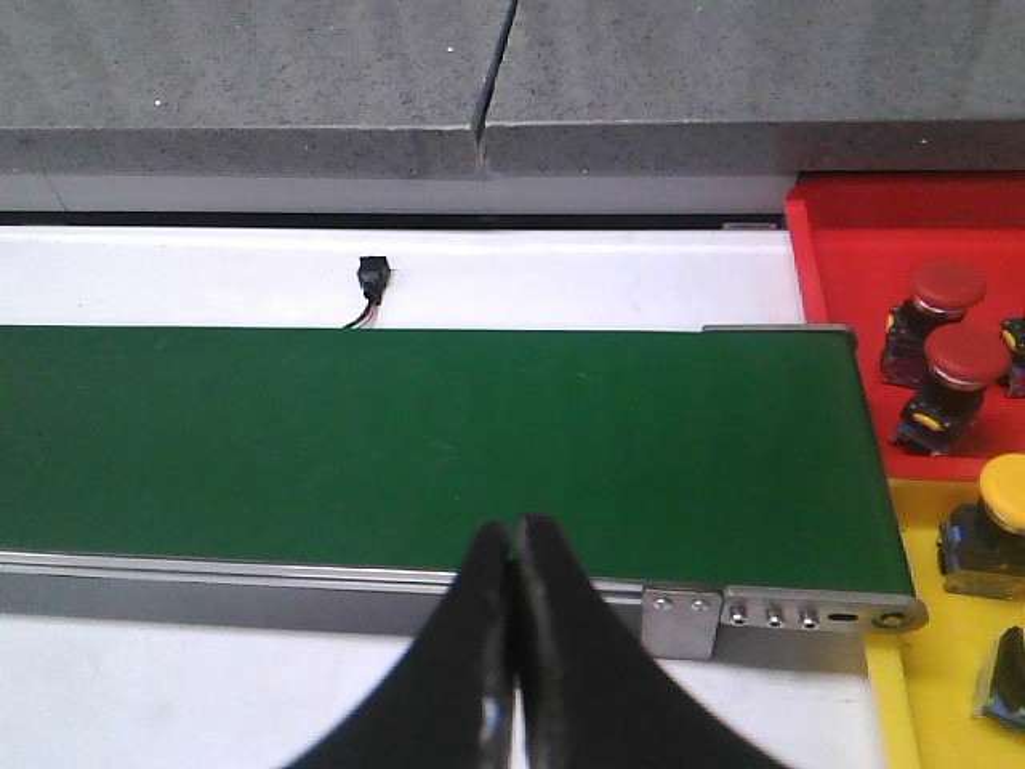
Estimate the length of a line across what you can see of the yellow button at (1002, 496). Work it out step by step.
Physical size ~ 3.2 cm
Edge pixels: (1002, 455), (1002, 527)
Size in pixels = 527 - 455 = 72 px
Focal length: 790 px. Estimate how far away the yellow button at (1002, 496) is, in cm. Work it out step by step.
Depth = focal length * physical size / size in pixels = 790 * 3.2 / 72 = 35.1 cm
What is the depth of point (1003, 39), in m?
0.552
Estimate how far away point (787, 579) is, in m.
0.331
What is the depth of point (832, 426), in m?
0.379
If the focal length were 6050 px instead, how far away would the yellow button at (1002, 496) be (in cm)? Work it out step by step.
Depth = focal length * physical size / size in pixels = 6050 * 3.2 / 72 = 268.9 cm
